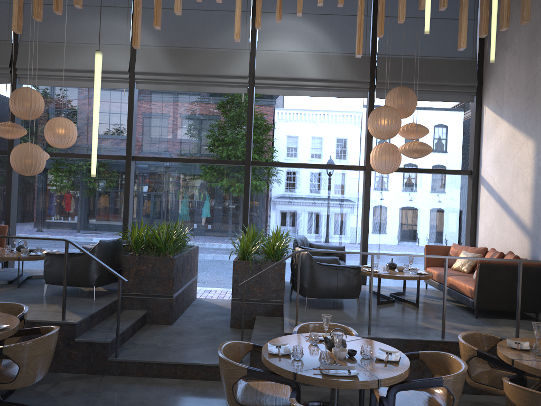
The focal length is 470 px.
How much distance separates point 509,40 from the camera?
279 inches

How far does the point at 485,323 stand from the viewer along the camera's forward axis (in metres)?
5.59

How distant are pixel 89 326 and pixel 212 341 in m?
1.40

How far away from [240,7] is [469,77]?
457cm

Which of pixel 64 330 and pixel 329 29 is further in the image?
pixel 329 29

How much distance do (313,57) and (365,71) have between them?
3.03ft

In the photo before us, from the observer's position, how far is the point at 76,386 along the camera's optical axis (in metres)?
4.56

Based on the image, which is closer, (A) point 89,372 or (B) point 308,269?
(A) point 89,372

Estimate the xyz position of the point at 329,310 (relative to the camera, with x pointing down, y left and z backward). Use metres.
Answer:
(1.36, -0.75, -5.93)

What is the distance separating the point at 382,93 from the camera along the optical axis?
26.4ft

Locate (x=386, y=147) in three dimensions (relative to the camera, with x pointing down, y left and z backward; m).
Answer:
(-0.82, -1.72, -6.93)

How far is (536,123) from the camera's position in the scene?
20.4 feet

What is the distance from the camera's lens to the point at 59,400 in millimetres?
4219

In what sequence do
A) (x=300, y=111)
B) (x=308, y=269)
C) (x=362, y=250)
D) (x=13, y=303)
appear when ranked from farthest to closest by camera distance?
(x=300, y=111) > (x=362, y=250) > (x=308, y=269) > (x=13, y=303)

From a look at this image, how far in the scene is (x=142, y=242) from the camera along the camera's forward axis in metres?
6.39

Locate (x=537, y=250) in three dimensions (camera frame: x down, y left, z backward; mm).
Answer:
(611, -3451, -6055)

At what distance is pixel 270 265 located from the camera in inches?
245

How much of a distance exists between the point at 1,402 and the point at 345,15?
7.31 meters

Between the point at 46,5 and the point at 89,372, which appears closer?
the point at 89,372

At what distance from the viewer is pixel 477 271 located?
580cm

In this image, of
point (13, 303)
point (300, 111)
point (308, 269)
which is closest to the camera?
point (13, 303)

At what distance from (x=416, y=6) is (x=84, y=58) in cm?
579

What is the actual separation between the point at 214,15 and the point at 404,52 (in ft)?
10.9
